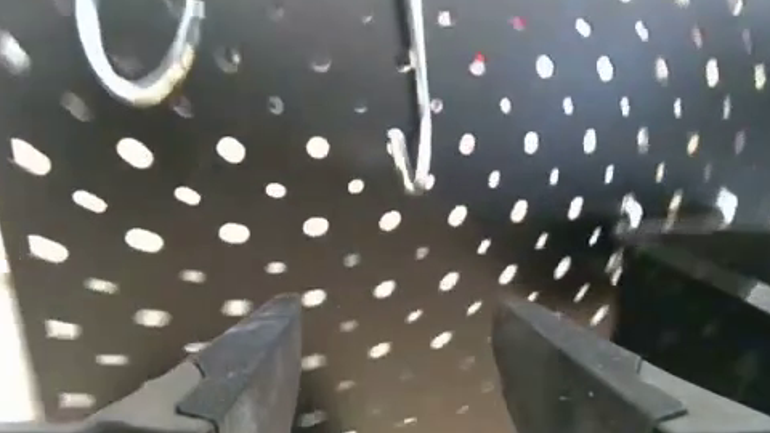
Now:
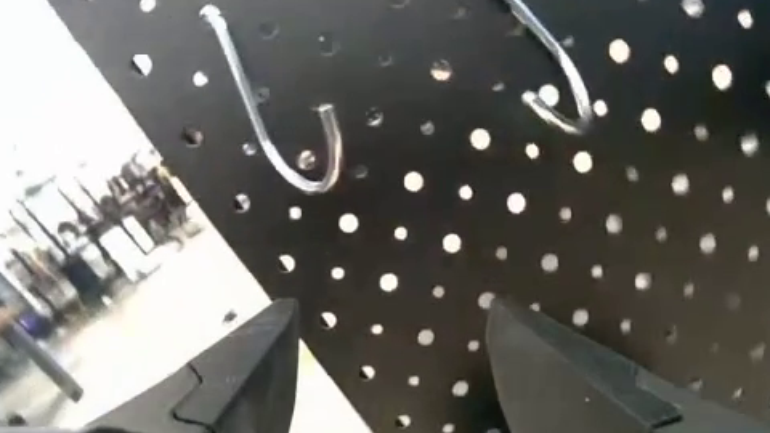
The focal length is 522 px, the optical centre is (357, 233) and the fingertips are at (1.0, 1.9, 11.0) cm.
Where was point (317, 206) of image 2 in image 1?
[110, 114]
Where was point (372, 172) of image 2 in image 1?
[194, 115]
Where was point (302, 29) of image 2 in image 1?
out of view
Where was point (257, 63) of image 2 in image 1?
out of view
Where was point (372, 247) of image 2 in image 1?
[148, 194]
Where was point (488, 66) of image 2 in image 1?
[362, 85]
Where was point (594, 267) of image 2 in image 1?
[348, 320]
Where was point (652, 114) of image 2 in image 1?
[461, 212]
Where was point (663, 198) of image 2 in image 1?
[431, 286]
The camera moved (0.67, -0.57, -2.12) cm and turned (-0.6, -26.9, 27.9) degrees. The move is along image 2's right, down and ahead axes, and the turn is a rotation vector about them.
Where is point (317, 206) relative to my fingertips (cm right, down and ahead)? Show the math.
Match in image 1: (110, 114)
Lens distortion: small
With the camera's turn undone = (110, 114) rotated by (0.6, 26.9, -27.9) degrees = (338, 182)
Disparity in y = 182 - 206 = -24 px
Pixels from centre = 182 - 233 = -51 px
Depth = (focal length × move down - pixels from centre × move ahead) / disparity = (522 × (-0.57) - (-51) × (-2.12)) / (-24) = (-297.54 - 108.12) / (-24) = -405.66 / (-24) = 16.9 cm
Right of the camera = (x - centre x) × depth / focal length = (317 - 357) × 16.9 / 522 = -1.3 cm
Down from the camera = (y - centre y) × depth / focal length = (206 - 233) × 16.9 / 522 = -0.9 cm
Offset = (right, down, depth) - fingertips = (-1.3, -0.9, 16.9) - (1.0, 1.9, 11.0) = (-2.3, -2.8, 5.9) cm
Between the fingers? no
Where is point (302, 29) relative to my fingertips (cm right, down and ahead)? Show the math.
Match in image 1: out of view, so can't triangulate
Estimated depth ≈ 15.6 cm
Right of the camera = (x - centre x) × depth / focal length = (302 - 357) × 15.6 / 522 = -1.6 cm
Down from the camera = (y - centre y) × depth / focal length = (29 - 233) × 15.6 / 522 = -6.1 cm
Offset = (right, down, depth) - fingertips = (-1.6, -6.1, 15.6) - (1.0, 1.9, 11.0) = (-2.6, -8.0, 4.6) cm
Between the fingers? no
